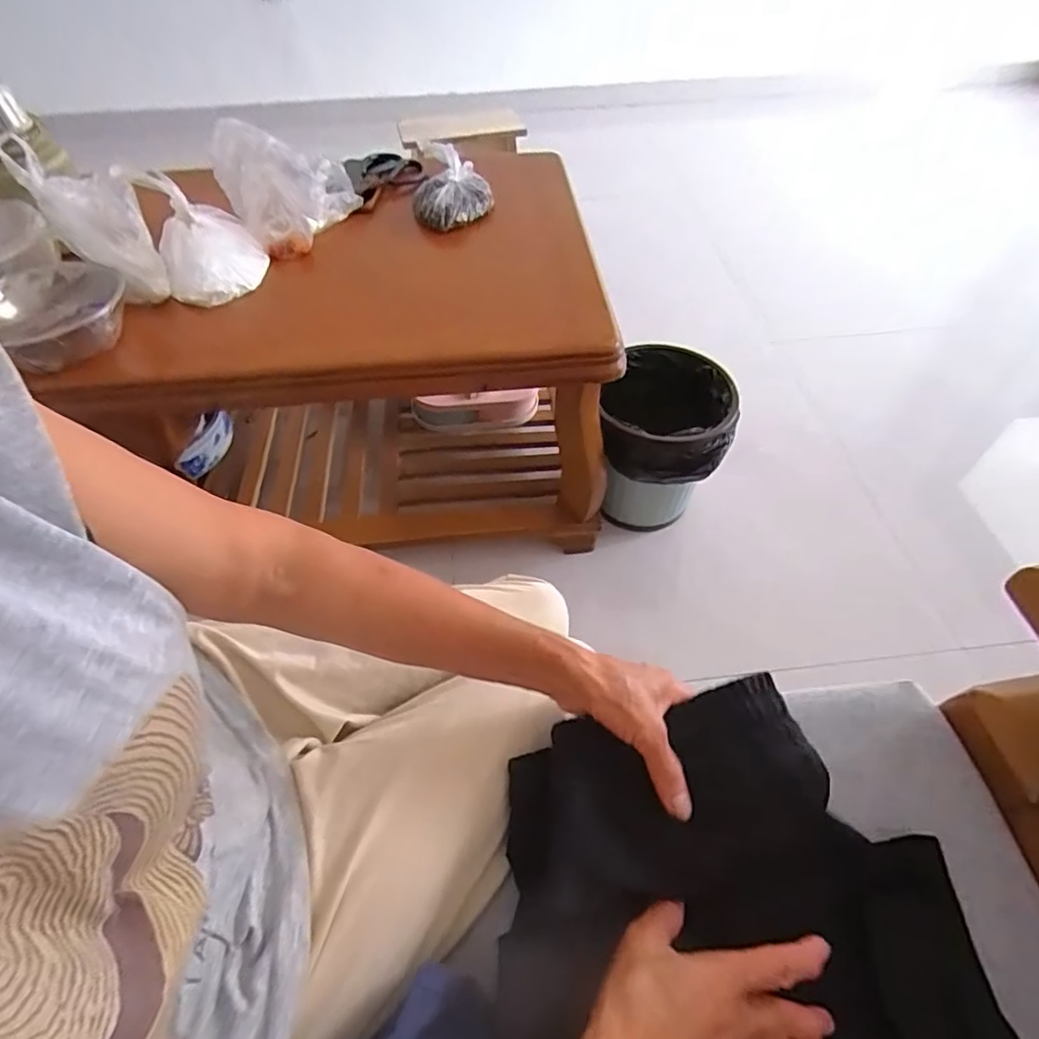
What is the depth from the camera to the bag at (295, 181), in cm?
78.2
